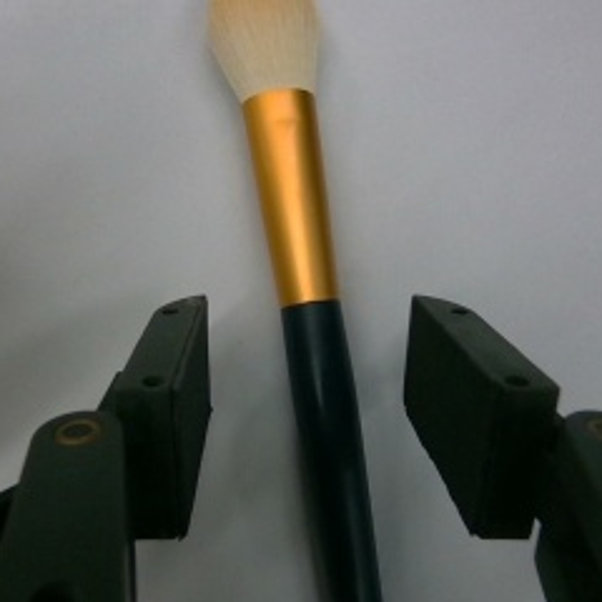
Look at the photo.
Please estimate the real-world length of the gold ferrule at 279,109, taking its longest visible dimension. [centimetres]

4.4 cm

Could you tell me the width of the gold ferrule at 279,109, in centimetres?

1.3 cm

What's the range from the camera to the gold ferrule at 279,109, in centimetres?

11.4 cm

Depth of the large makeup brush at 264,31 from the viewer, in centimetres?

11.4 cm

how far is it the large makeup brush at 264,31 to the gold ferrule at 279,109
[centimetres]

1.7 cm

